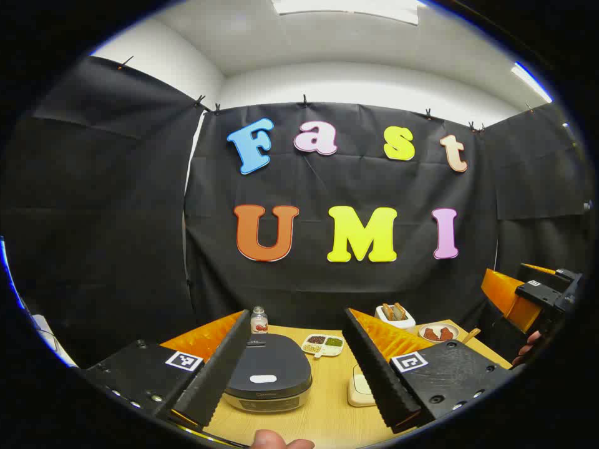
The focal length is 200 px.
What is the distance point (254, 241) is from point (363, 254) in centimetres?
52.0

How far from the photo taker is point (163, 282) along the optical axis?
787mm

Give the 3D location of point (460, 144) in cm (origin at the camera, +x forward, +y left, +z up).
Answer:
(80.8, -96.2, 55.0)

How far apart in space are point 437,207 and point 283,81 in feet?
5.016

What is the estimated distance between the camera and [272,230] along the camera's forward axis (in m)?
0.949

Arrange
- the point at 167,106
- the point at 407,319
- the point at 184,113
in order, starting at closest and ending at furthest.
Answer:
the point at 407,319 → the point at 167,106 → the point at 184,113

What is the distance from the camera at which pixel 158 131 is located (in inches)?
27.81

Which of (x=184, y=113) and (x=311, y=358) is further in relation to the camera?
(x=184, y=113)

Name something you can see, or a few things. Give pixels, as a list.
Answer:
- rice cooker (268, 373)

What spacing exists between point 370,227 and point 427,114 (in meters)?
0.963

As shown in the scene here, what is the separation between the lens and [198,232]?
37.66 inches

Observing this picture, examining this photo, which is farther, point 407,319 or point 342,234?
point 342,234

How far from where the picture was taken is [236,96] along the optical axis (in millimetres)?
1204

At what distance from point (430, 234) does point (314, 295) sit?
2.110ft

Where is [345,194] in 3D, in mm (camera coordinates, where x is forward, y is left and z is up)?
(924, -222, 165)

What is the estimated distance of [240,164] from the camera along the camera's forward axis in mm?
1009

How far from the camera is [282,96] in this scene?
1149 millimetres

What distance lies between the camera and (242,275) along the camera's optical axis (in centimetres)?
91.3
